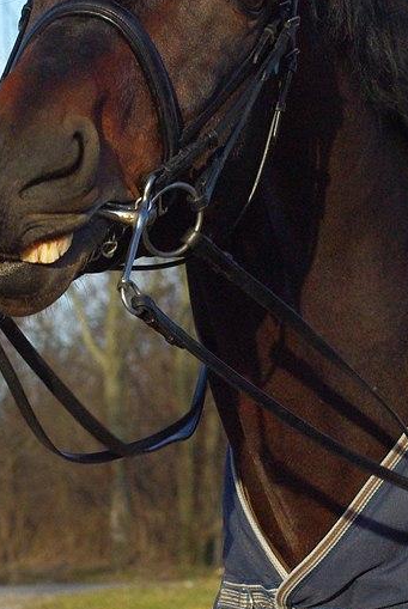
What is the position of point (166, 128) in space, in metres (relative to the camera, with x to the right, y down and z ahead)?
(-0.05, -0.26, 2.30)

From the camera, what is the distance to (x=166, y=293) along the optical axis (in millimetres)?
19793

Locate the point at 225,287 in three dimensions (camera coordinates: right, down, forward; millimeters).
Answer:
(36, -29, 2645)

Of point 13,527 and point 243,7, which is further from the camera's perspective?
point 13,527

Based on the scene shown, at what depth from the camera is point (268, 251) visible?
2.60 m

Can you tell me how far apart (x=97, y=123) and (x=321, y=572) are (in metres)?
0.84

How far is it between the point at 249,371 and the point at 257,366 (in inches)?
0.6

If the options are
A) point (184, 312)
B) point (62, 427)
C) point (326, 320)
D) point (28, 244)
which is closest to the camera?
point (28, 244)

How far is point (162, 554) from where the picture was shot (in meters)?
22.2

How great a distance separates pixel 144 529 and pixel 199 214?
20.6 metres

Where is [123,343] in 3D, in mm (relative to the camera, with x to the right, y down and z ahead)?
(-1133, 556, 22084)

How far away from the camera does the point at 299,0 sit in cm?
258

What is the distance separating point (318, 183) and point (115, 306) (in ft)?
59.8

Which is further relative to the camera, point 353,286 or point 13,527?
point 13,527

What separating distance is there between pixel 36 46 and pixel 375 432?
0.85 meters

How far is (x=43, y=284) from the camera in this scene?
220 cm

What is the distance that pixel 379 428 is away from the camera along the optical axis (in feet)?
8.50

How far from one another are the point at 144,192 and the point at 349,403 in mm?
570

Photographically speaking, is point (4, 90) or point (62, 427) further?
point (62, 427)

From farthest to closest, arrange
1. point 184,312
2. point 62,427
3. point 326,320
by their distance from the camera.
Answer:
1. point 62,427
2. point 184,312
3. point 326,320

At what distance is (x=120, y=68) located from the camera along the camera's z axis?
2.27 metres

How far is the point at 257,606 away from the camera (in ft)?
8.86

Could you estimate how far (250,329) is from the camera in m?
2.63
